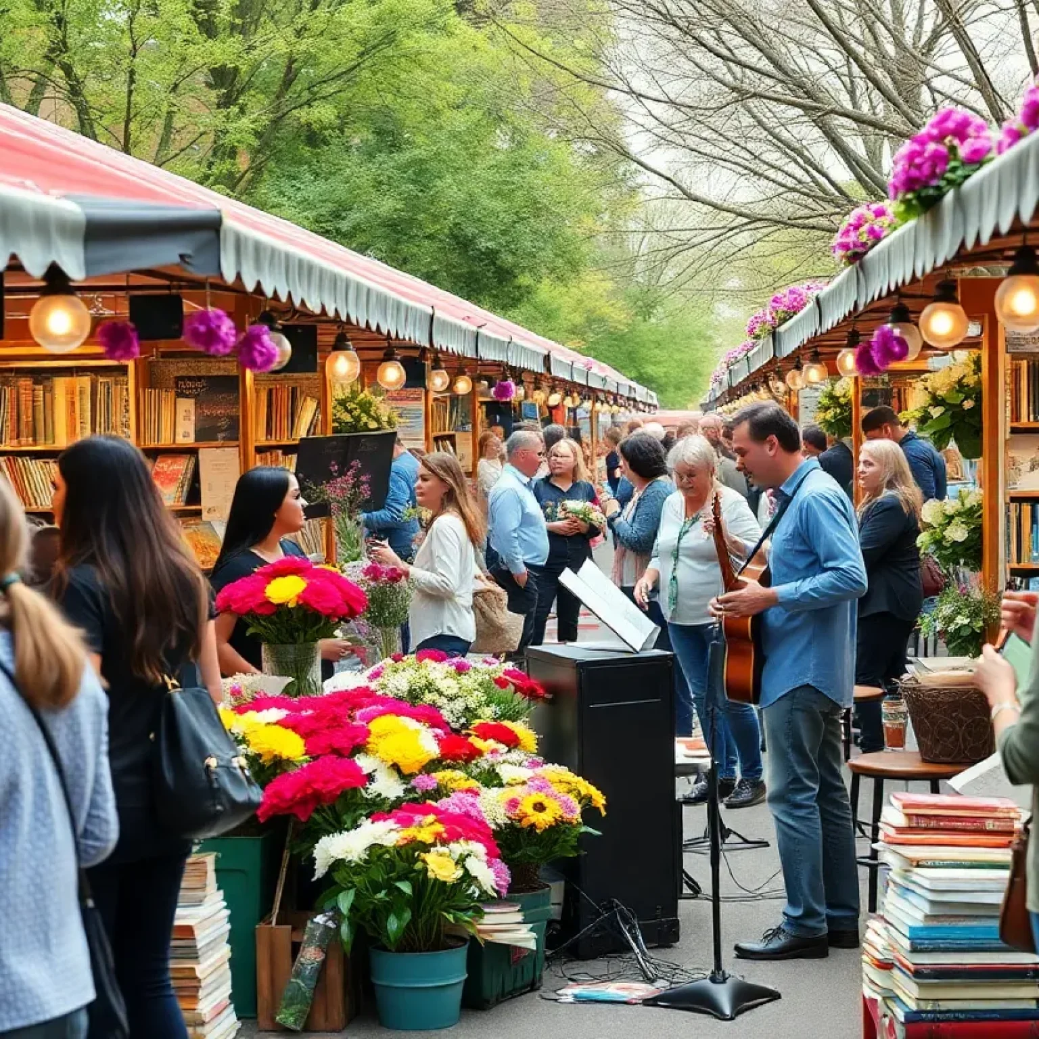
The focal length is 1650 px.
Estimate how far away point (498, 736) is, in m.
6.457
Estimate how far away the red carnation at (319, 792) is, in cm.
571.1
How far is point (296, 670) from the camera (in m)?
6.555
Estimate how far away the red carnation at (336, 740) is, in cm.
590.6
